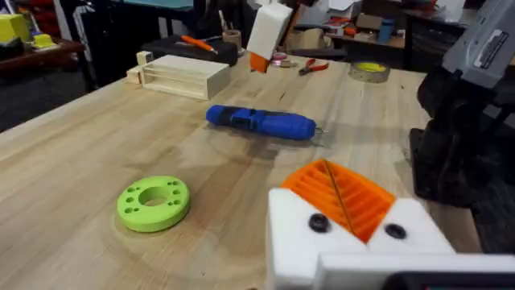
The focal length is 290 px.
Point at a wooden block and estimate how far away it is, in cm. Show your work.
Pixel: (190, 77)
Edge pixels: (143, 70), (228, 83)
Span in the image = sqrt((228 - 143)^2 + (83 - 70)^2) = 86 px
Real span: about 20.8 cm
Distance = focal length * real span / span in the image = 290 * 20.8 / 86 = 70.1 cm
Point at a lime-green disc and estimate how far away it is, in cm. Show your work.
Pixel: (146, 217)
Edge pixels: (117, 204), (189, 204)
Span in the image = 189 - 117 = 72 px
Real span: about 8.7 cm
Distance = focal length * real span / span in the image = 290 * 8.7 / 72 = 35.0 cm
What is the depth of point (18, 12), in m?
1.458
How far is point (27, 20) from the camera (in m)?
1.433
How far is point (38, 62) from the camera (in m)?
1.280
